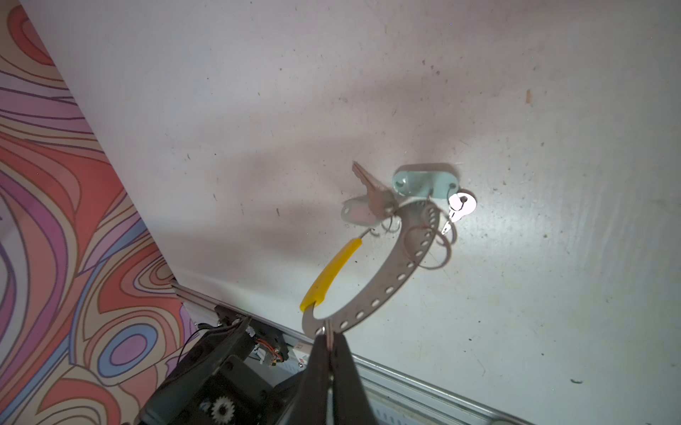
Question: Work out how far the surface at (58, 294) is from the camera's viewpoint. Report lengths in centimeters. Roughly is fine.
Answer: 48

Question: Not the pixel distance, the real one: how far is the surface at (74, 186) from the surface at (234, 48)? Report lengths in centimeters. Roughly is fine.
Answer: 52

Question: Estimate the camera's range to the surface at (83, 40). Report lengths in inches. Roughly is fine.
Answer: 14

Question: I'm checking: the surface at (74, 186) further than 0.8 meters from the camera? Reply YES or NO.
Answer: NO

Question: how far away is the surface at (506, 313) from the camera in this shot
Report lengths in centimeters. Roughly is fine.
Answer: 20

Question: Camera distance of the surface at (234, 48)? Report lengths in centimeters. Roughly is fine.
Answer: 23

